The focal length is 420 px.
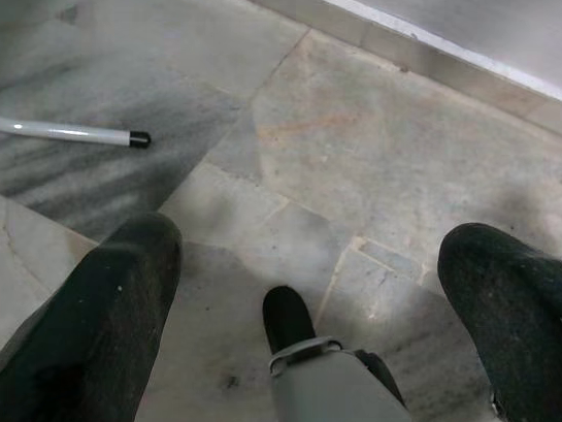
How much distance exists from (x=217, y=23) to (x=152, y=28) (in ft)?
0.397

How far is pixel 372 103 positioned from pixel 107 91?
0.466m

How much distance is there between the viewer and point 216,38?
74.6 cm

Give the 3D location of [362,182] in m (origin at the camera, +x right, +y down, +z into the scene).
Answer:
(0.133, -0.048, 0.690)

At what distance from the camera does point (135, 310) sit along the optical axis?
0.237 feet

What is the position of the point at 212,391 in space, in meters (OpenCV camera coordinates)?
(-0.103, 0.273, 0.640)

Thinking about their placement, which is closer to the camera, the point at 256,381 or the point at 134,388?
the point at 134,388

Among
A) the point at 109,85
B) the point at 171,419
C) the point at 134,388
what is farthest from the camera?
the point at 109,85

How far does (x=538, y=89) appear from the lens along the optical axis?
2.036ft

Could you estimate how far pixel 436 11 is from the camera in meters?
0.585

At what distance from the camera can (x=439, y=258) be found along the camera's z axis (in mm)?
103

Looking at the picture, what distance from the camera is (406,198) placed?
68.4cm

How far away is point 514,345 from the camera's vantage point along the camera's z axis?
7.4 centimetres

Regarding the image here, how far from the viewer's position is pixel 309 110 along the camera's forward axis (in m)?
0.715

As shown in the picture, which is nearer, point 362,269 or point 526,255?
point 526,255

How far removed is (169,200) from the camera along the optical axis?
2.283ft

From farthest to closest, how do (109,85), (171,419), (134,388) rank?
(109,85) > (171,419) > (134,388)

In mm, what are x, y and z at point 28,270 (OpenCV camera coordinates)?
(-409, 97, 680)

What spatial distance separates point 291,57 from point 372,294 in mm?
426

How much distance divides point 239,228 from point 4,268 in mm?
387

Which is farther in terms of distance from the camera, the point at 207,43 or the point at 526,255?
the point at 207,43

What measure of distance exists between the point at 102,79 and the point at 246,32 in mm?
273

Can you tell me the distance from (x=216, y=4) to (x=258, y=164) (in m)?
0.315
